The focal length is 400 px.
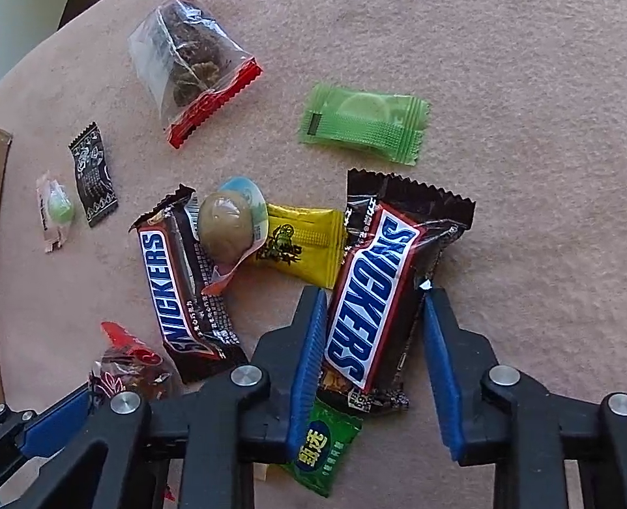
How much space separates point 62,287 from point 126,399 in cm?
17.7

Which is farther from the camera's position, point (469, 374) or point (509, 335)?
point (509, 335)

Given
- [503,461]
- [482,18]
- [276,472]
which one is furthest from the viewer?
[276,472]

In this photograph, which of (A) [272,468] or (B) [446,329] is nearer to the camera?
(B) [446,329]

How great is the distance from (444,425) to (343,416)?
57 mm

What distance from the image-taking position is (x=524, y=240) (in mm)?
115

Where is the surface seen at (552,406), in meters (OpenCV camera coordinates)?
(0.046, 0.032, 0.066)

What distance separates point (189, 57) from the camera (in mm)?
154

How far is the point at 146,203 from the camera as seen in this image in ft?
0.60

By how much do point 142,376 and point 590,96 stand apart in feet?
0.66

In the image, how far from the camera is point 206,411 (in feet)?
0.24

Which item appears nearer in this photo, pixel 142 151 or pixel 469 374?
pixel 469 374

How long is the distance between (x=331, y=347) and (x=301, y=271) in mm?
33

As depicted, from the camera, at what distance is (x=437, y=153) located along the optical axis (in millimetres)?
128

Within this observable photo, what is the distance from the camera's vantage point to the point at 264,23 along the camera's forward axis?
0.533 feet

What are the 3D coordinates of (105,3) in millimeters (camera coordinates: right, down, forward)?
(-160, -172, 222)

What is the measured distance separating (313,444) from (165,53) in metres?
0.17

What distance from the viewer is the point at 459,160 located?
12.5cm

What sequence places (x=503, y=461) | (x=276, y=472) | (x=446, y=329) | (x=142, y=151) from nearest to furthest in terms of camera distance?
(x=503, y=461) < (x=446, y=329) < (x=276, y=472) < (x=142, y=151)

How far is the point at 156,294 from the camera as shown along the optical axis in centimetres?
15.4

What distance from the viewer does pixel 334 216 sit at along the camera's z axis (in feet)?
0.46

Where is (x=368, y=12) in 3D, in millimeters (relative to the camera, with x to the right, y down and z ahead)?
(20, -97, 140)
